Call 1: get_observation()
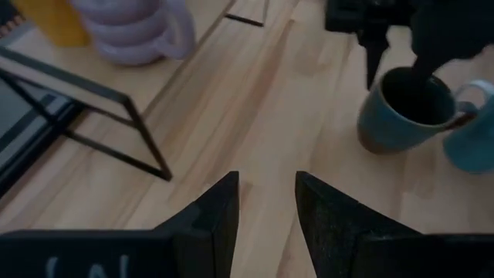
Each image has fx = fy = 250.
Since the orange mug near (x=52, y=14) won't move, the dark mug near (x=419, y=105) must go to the left in the image to meet it.
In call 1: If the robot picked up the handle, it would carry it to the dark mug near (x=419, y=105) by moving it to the right in the frame.
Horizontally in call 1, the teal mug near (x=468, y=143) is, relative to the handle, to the right.
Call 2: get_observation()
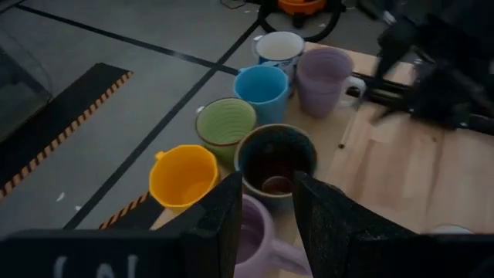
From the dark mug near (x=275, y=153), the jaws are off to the left as seen in the photo.
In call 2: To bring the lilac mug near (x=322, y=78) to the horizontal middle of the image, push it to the left.
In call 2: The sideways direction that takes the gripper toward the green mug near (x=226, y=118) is left.
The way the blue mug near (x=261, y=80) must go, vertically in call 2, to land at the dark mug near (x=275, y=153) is down.
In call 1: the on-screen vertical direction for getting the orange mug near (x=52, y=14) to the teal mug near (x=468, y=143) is down
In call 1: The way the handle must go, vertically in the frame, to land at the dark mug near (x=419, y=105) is down.
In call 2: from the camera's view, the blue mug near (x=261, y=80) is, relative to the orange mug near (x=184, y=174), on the right.
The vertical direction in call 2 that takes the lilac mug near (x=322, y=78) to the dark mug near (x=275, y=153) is down.
